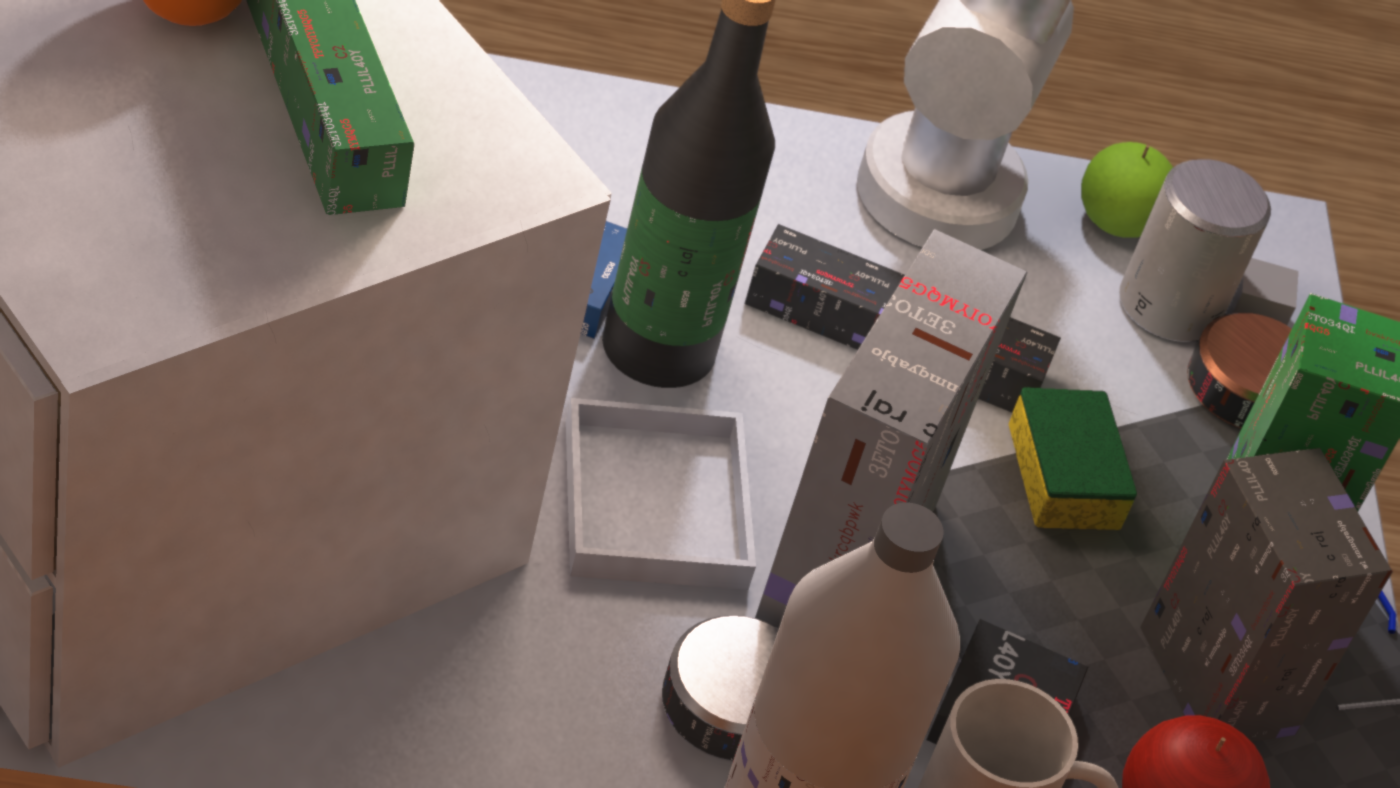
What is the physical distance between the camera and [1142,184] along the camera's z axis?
6.144 feet

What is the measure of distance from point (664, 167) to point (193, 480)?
395 mm

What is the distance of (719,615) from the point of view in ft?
5.29

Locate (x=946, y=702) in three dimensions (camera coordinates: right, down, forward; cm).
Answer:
(14.3, 17.9, 156.4)

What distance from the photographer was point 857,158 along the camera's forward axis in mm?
1923

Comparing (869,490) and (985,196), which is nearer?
(869,490)

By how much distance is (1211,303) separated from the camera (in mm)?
1826

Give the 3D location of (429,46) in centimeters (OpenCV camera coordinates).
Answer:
(-14.6, -18.8, 145.3)

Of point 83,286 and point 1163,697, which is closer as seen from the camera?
point 83,286

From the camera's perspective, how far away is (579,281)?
1.43 metres

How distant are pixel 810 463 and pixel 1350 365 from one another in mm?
326

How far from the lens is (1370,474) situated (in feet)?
5.21

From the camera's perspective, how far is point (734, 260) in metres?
1.67

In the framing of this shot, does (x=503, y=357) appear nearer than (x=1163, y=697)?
Yes

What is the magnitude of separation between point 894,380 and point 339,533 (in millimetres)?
314

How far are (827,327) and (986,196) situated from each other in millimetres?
168

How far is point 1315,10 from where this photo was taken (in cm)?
367.4
